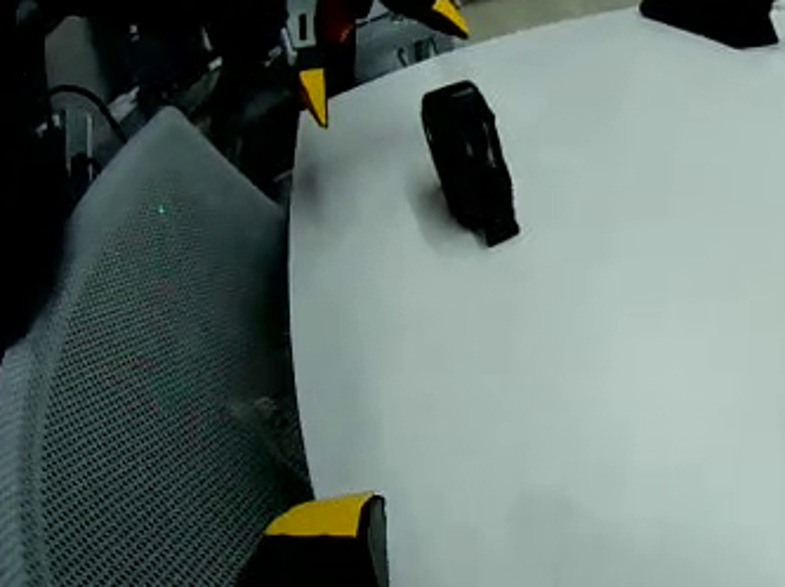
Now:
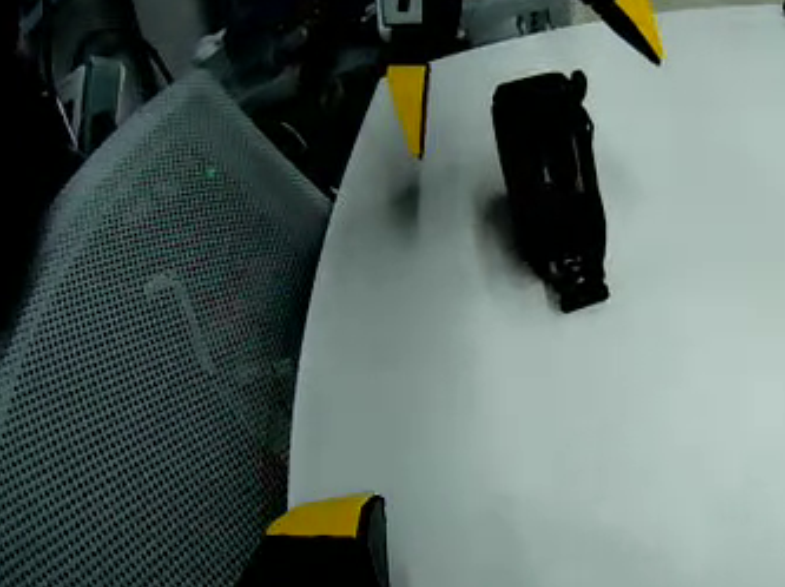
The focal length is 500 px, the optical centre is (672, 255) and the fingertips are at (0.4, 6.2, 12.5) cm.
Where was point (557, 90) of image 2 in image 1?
[467, 93]
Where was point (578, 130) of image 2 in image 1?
[486, 118]
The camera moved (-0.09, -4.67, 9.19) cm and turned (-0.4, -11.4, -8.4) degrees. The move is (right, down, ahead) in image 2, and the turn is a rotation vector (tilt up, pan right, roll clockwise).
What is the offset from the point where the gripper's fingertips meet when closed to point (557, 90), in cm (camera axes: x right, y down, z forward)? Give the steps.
Match in image 1: (467, 93)
Lens distortion: too large to triangulate
Depth by eye ≈ 23.6 cm
Right of the camera ≈ -5.8 cm
Down from the camera ≈ -8.3 cm
Offset = (right, down, depth) - fingertips = (-5.8, -8.3, 23.6) - (0.4, 6.2, 12.5) = (-6.2, -14.5, 11.1) cm
Between the fingers? no
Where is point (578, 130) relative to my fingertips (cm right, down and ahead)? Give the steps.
Match in image 1: (486, 118)
Lens distortion: too large to triangulate
Depth by eye ≈ 23.5 cm
Right of the camera ≈ -4.6 cm
Down from the camera ≈ -6.1 cm
Offset = (right, down, depth) - fingertips = (-4.6, -6.1, 23.5) - (0.4, 6.2, 12.5) = (-5.0, -12.3, 11.0) cm
Between the fingers? no
